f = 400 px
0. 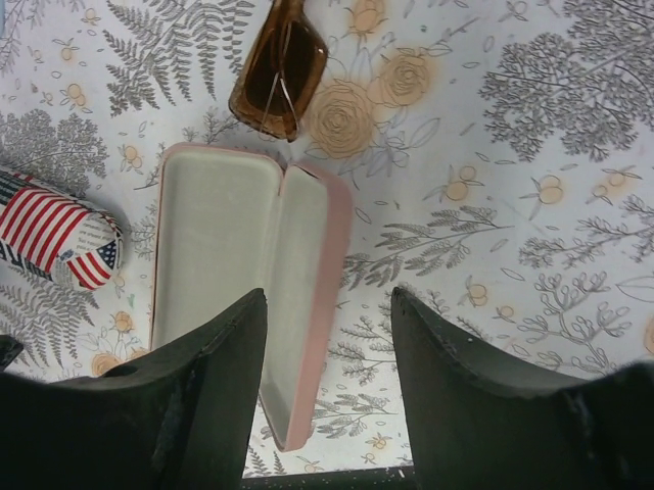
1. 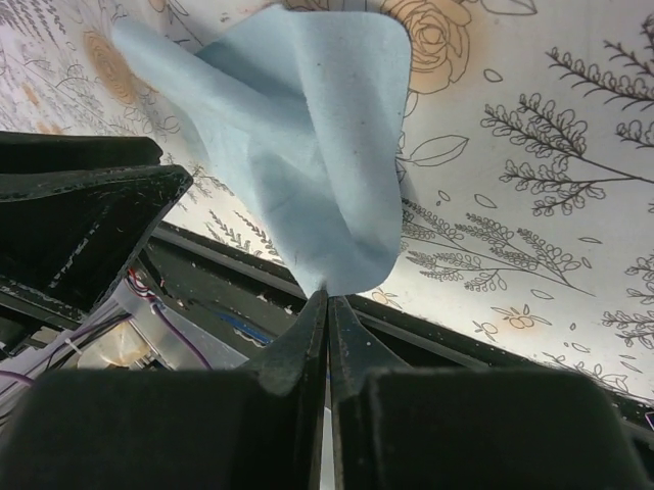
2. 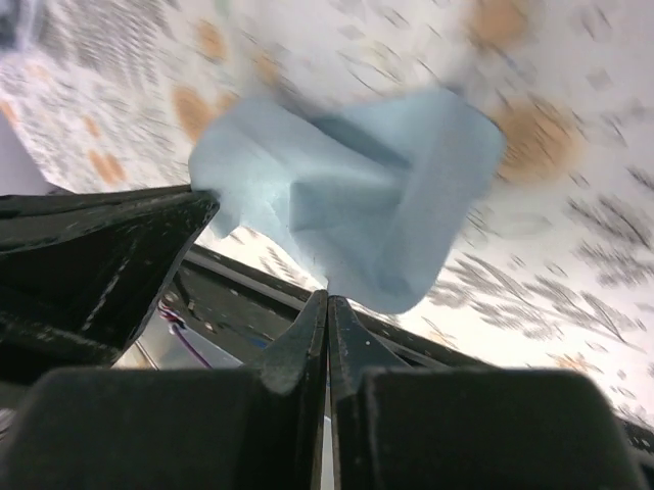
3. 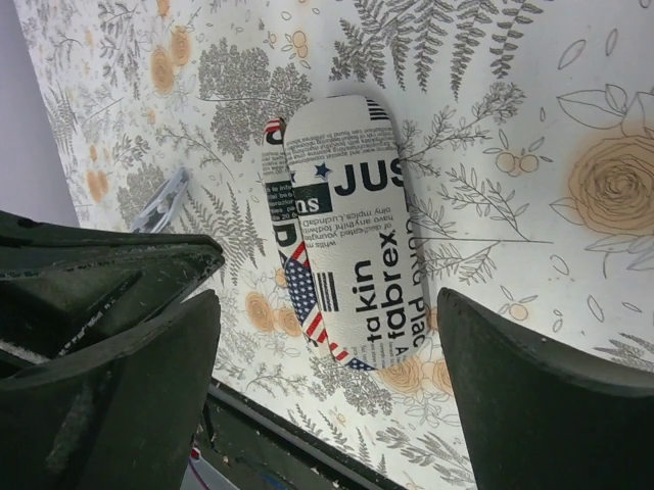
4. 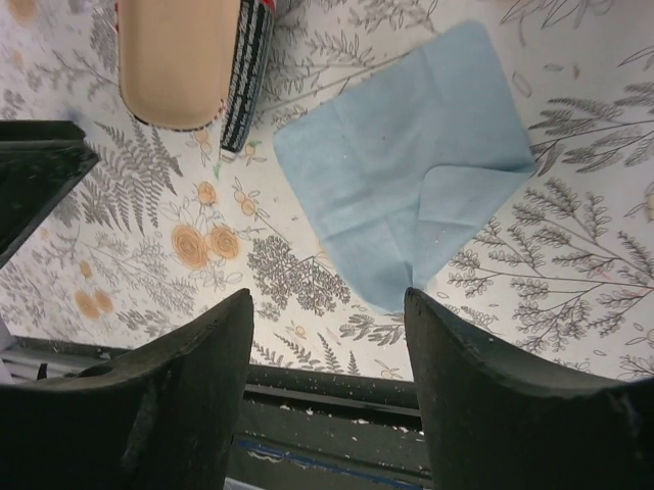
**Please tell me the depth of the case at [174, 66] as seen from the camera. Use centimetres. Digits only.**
22.7

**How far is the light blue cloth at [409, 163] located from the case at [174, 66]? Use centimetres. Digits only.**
14.5

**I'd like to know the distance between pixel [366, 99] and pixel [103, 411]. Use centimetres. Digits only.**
20.2

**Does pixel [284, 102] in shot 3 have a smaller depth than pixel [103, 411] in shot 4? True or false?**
false

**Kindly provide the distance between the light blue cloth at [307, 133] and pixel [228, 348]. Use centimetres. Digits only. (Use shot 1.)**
34.2

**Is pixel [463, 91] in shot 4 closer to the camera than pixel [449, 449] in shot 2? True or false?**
false

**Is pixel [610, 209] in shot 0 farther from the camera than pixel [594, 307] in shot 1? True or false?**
true

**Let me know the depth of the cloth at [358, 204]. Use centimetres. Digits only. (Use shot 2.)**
16.2

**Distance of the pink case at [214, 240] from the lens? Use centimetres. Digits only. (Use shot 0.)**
26.6

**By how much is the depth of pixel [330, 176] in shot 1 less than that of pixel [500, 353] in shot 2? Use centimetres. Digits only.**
4.9

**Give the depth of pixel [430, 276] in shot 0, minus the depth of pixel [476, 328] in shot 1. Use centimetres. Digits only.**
8.1

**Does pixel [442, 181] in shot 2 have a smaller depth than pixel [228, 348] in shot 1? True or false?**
true

